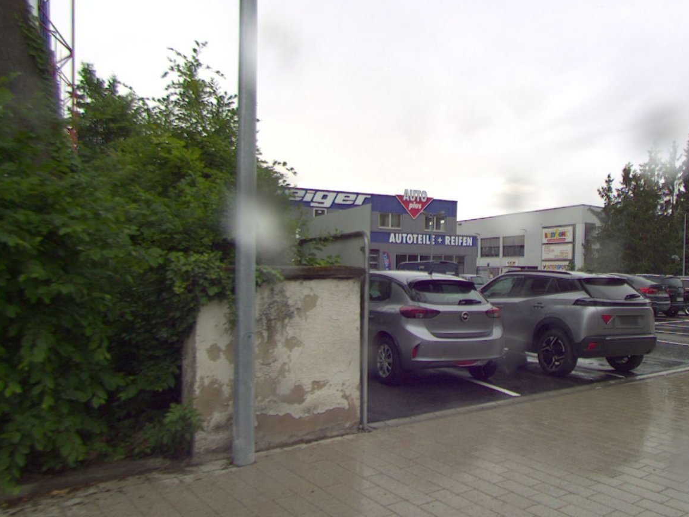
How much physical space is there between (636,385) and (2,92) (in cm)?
769

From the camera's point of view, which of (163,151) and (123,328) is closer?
(123,328)

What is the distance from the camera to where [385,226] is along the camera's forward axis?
5754 centimetres

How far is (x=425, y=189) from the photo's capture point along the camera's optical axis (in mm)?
58777

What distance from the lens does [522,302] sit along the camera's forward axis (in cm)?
924

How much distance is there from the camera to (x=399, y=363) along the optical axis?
7250 mm

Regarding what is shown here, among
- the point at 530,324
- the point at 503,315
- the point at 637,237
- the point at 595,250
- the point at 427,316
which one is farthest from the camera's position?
the point at 595,250

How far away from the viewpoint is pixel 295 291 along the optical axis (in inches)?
196

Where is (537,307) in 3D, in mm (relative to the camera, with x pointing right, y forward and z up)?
(2999, 8892, -719)

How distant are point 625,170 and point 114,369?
63836 mm

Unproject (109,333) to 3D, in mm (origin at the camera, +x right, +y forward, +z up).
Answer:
(-1893, 5074, -594)

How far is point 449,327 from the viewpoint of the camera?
7360 mm

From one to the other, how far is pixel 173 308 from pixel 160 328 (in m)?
0.25

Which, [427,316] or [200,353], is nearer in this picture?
[200,353]

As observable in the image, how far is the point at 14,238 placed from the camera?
3484 millimetres

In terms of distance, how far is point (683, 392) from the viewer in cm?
742

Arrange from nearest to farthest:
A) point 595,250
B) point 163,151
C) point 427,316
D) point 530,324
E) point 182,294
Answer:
point 182,294 < point 163,151 < point 427,316 < point 530,324 < point 595,250

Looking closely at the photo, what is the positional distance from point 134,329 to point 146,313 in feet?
0.55

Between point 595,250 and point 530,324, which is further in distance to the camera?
point 595,250

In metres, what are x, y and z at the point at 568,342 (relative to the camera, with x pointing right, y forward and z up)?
(3.27, 8.29, -1.18)

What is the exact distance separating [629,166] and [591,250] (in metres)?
9.64

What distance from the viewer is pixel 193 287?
451 cm

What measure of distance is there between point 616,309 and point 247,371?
19.3 feet
